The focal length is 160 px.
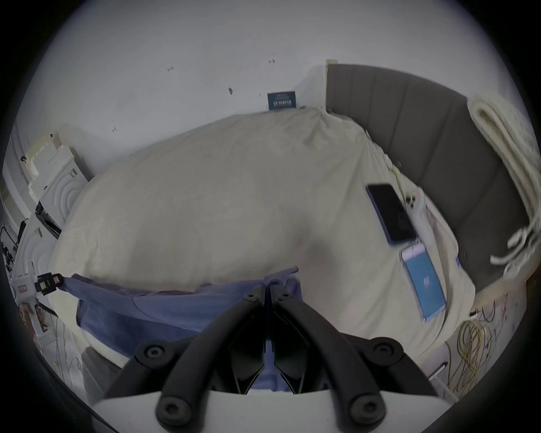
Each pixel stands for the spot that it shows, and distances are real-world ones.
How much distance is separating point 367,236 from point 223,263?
0.906ft

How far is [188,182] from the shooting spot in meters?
0.442

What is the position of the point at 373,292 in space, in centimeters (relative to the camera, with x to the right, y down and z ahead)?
(17.0, 12.5, 21.0)

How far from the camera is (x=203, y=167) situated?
0.482 m

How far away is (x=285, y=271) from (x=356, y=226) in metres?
0.166

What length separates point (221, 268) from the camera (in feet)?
0.898

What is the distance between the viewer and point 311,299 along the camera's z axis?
224 millimetres

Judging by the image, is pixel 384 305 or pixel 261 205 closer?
pixel 384 305

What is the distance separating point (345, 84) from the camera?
0.519m

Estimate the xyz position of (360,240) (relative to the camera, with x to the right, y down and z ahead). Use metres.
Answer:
(0.169, 0.044, 0.271)

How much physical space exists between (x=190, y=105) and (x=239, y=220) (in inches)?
38.18

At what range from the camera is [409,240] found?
9.66 inches

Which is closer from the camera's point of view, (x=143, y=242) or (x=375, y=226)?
(x=375, y=226)

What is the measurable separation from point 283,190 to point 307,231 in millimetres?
120

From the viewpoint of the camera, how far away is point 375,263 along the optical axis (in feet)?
0.786

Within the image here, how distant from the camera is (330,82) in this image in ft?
2.116

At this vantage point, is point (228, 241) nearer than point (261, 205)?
Yes

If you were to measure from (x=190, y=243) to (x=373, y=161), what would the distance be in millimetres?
520

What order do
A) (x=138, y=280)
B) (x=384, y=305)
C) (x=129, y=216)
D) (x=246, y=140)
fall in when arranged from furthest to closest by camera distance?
(x=246, y=140)
(x=129, y=216)
(x=138, y=280)
(x=384, y=305)

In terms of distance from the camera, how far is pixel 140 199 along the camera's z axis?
0.433 meters

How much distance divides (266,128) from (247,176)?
0.350m

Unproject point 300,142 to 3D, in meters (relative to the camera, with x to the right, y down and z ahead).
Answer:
(0.101, -0.251, 0.499)

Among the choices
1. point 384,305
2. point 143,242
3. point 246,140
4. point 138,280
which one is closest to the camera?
point 384,305
